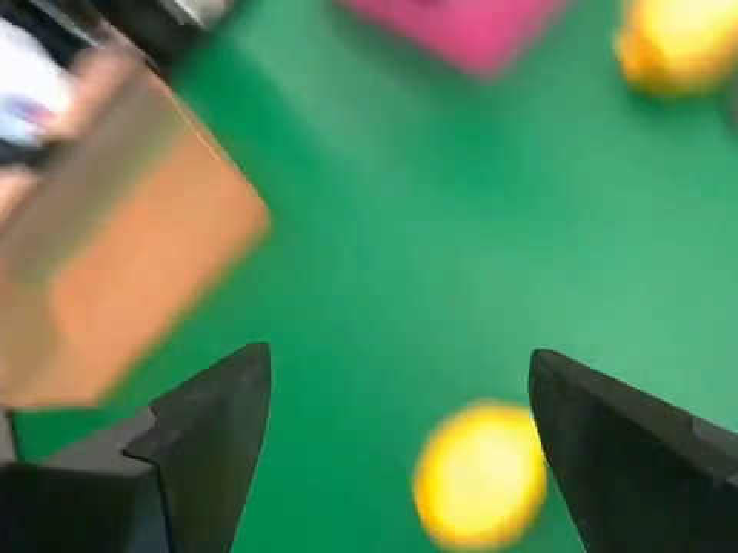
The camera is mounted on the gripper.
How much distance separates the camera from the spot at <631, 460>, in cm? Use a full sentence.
The spot at <631, 460> is at a depth of 7.4cm.
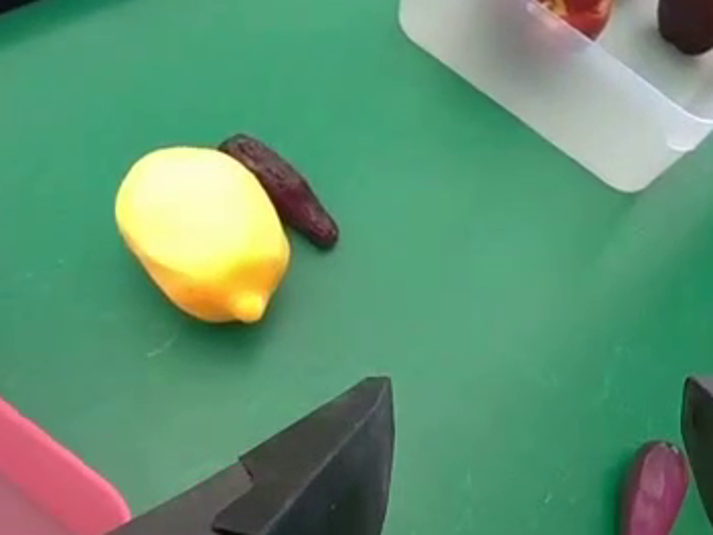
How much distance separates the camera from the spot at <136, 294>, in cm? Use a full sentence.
The spot at <136, 294> is at a depth of 26.4cm.
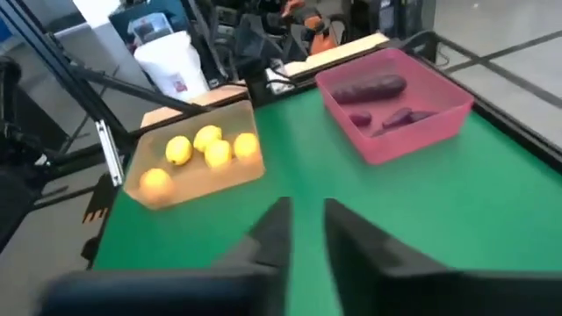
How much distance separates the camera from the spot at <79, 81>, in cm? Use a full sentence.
The spot at <79, 81> is at a depth of 57.6cm.
